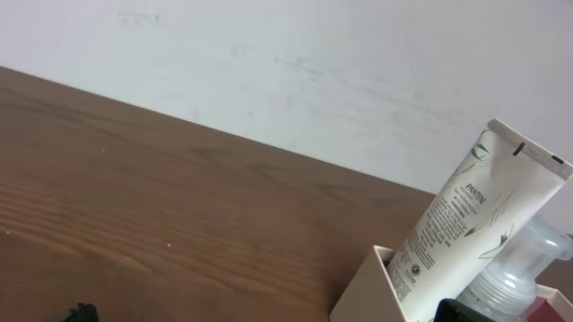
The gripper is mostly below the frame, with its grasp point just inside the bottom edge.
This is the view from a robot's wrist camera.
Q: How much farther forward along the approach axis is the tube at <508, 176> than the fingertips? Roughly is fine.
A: 118 mm
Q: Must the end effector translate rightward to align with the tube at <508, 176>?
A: Yes
